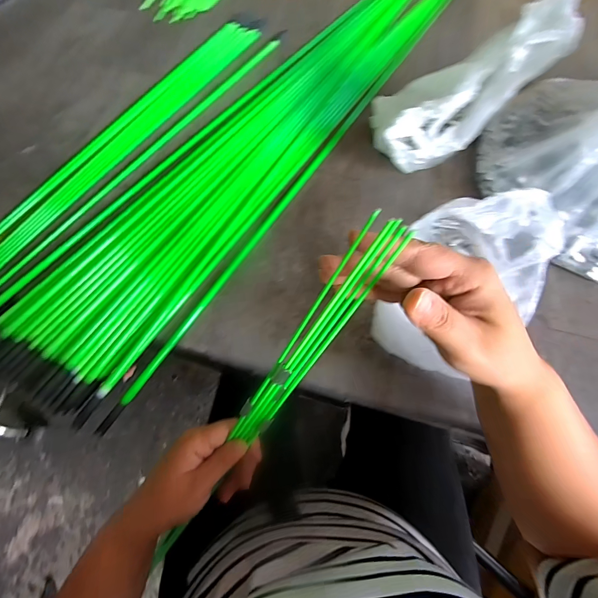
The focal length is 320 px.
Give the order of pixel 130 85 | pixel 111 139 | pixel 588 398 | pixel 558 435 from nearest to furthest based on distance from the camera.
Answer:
pixel 558 435 → pixel 588 398 → pixel 111 139 → pixel 130 85

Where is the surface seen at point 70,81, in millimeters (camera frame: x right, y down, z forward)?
(-367, -351, 503)

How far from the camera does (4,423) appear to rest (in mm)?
980

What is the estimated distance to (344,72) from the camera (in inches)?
19.42

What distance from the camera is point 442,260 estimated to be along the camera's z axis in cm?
18.1

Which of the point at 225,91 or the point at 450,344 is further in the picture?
the point at 225,91

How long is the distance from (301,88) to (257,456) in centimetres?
51.0

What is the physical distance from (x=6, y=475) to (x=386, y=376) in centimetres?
131.4

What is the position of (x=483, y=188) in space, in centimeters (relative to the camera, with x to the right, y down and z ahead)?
(24.3, -14.6, 41.3)

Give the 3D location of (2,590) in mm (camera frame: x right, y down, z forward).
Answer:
(-842, 824, 958)

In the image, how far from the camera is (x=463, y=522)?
46.7 cm

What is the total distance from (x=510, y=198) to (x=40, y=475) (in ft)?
4.601

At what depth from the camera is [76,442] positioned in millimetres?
1042

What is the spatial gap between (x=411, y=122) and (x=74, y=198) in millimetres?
438

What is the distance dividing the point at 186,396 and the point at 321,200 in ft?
3.036

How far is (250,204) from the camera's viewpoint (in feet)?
1.374

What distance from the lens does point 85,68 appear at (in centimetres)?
51.4

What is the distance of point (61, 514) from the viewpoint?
1.003 m

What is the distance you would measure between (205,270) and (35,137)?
35.0 cm

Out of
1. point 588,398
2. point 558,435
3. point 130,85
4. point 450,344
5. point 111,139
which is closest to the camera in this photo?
point 450,344

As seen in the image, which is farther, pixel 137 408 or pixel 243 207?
pixel 137 408

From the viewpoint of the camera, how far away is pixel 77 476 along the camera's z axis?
1.028 metres

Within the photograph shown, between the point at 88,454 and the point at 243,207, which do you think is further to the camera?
the point at 88,454
